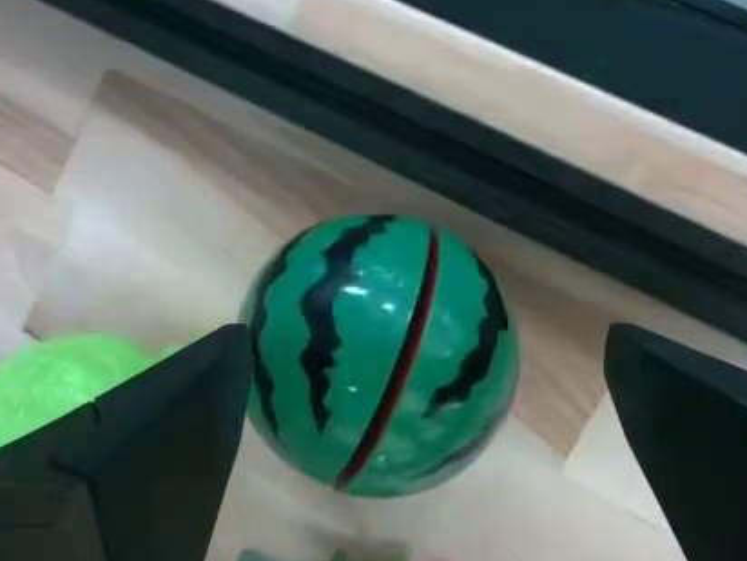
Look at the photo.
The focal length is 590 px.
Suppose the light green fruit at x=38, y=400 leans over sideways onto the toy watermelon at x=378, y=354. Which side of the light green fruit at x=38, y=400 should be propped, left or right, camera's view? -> right
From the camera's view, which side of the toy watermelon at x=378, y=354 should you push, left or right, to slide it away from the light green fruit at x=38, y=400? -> left
